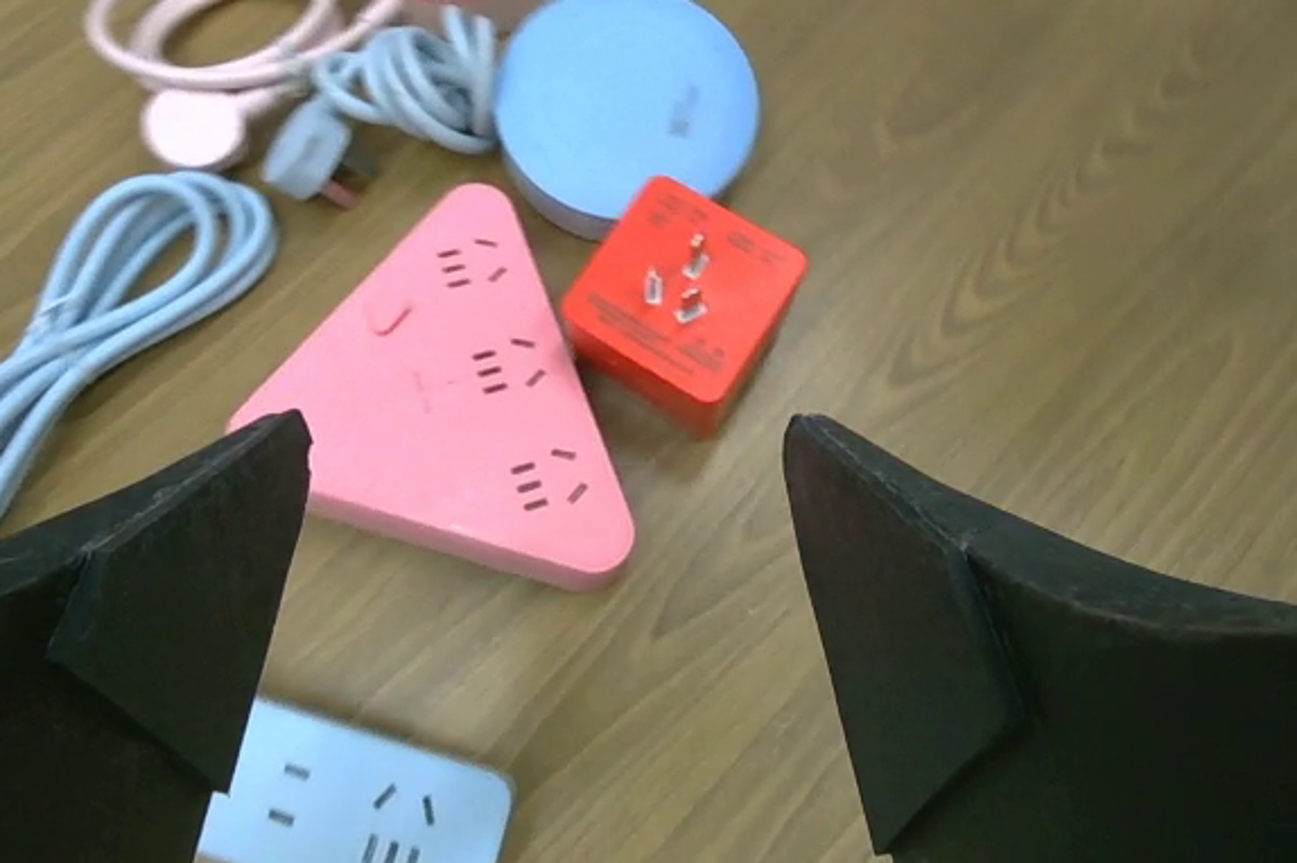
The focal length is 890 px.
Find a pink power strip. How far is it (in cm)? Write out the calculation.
Location: (434, 389)
Edges: (351, 296), (625, 562)
Span in pixels = sqrt((625 - 351)**2 + (562 - 296)**2) = 382 px
Actual span ~ 12.8 cm
Depth = focal length * actual span / span in pixels = 890 * 12.8 / 382 = 29.8 cm
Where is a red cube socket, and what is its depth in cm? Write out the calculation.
Location: (681, 297)
Edges: (628, 384), (732, 212)
Span in pixels = sqrt((732 - 628)**2 + (384 - 212)**2) = 201 px
Actual span ~ 6.5 cm
Depth = focal length * actual span / span in pixels = 890 * 6.5 / 201 = 28.8 cm
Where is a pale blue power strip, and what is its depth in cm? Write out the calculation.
Location: (627, 89)
Edges: (501, 143), (746, 57)
Span in pixels = sqrt((746 - 501)**2 + (143 - 57)**2) = 260 px
Actual span ~ 10.3 cm
Depth = focal length * actual span / span in pixels = 890 * 10.3 / 260 = 35.3 cm
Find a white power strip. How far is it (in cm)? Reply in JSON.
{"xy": [326, 789], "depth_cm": 26.0}
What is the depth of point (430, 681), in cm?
29.6
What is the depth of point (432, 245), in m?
0.317
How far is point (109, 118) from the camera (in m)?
0.389
